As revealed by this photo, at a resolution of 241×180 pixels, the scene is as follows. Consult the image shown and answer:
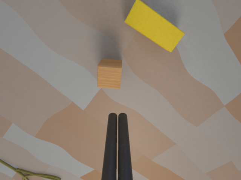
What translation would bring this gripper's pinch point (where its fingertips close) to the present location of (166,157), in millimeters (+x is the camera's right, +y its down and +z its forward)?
(104, 120, 163)

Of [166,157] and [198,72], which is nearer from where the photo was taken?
[198,72]

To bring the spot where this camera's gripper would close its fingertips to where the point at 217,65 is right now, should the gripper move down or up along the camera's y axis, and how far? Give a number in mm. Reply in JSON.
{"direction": "up", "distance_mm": 65}

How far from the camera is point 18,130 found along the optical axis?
0.25 metres

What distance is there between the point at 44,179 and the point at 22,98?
0.24 m

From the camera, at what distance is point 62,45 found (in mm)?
180

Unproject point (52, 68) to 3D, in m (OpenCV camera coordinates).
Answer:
(-0.103, -0.032, 0.196)

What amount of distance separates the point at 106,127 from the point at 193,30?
0.21 metres

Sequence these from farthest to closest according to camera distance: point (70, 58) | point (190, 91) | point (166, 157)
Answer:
point (166, 157) > point (190, 91) > point (70, 58)

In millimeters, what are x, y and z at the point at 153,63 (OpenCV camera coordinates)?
(49, -39, 191)

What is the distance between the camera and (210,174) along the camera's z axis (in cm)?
31.0

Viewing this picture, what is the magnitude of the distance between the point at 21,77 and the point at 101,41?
140 mm

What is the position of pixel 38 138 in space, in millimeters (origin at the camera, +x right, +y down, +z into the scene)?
(-165, 98, 260)

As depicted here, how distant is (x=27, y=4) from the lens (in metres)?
0.16

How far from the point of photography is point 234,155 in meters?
0.28

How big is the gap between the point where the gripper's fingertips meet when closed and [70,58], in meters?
0.12

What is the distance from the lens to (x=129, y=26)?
170 millimetres

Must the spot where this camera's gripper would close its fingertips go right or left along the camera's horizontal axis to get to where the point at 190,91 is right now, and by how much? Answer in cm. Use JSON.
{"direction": "right", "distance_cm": 11.9}

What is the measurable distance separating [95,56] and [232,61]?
200 millimetres

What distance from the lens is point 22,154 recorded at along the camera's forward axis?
28.3 cm

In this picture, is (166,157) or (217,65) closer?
(217,65)

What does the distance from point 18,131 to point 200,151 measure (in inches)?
14.75

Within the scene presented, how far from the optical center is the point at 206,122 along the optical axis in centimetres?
23.9

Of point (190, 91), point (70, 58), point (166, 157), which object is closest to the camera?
point (70, 58)

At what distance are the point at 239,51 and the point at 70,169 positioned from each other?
0.40 m

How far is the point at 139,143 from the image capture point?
265mm
